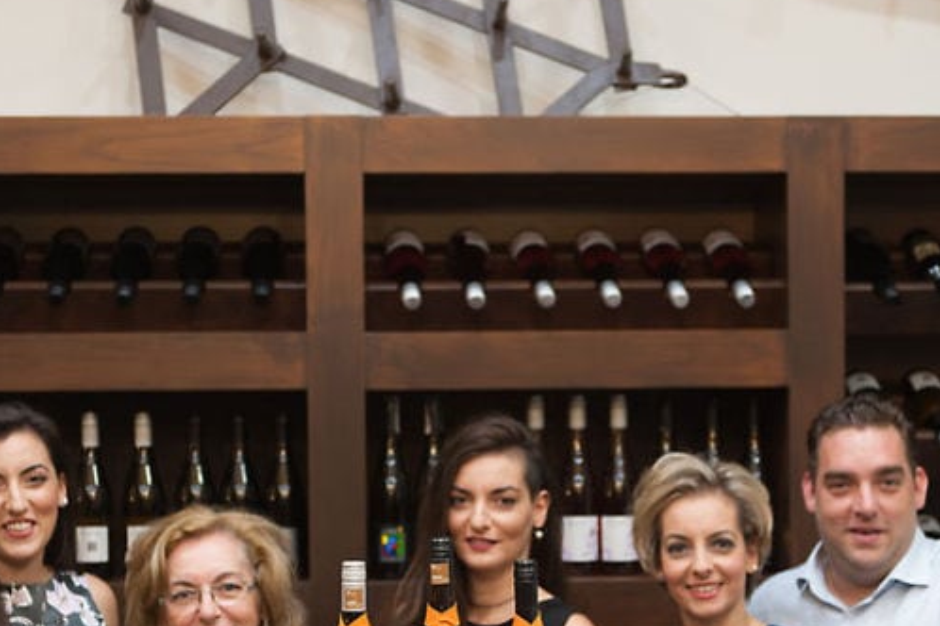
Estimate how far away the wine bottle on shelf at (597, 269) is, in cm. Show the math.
Edge pixels: (598, 230), (609, 309)
Physical span ~ 17.7 cm
Span in the image = sqrt((609 - 598)**2 + (309 - 230)**2) = 80 px
Focal length ~ 1700 px
Distance = focal length * physical span / span in the image = 1700 * 17.7 / 80 = 376.1 cm
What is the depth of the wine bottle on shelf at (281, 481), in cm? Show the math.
Edge pixels: (285, 415), (299, 568)
Physical span ~ 35.1 cm
Span in the image = sqrt((299 - 285)**2 + (568 - 415)**2) = 154 px
Distance = focal length * physical span / span in the image = 1700 * 35.1 / 154 = 387.5 cm
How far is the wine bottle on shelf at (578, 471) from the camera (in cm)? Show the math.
Edge pixels: (580, 395), (579, 566)
Physical span ~ 37.4 cm
Span in the image = sqrt((580 - 579)**2 + (566 - 395)**2) = 171 px
Distance = focal length * physical span / span in the image = 1700 * 37.4 / 171 = 371.8 cm
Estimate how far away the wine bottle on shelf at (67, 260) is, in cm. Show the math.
Edge pixels: (65, 227), (61, 302)
Physical span ~ 16.2 cm
Span in the image = sqrt((65 - 61)**2 + (302 - 227)**2) = 75 px
Distance = focal length * physical span / span in the image = 1700 * 16.2 / 75 = 367.2 cm
